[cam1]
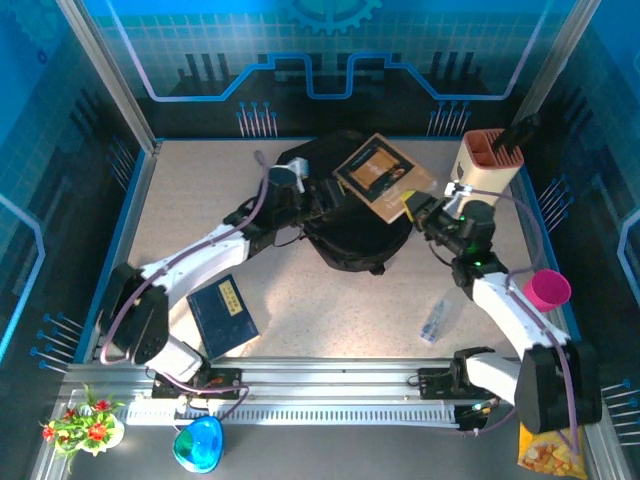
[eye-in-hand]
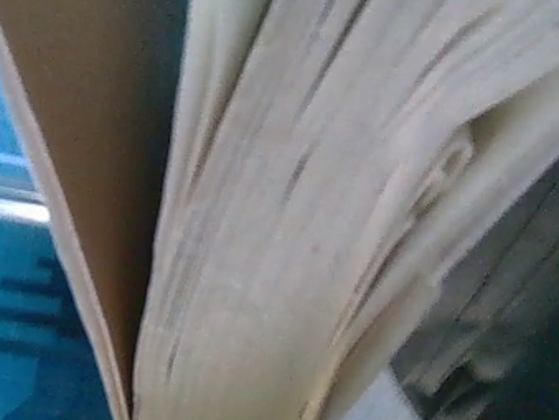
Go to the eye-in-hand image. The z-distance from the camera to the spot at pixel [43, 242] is 90 centimeters.
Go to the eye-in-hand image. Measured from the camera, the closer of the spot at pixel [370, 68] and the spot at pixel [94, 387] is the spot at pixel [370, 68].
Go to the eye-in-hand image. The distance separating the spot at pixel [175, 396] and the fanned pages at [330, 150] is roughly 3 centimeters.
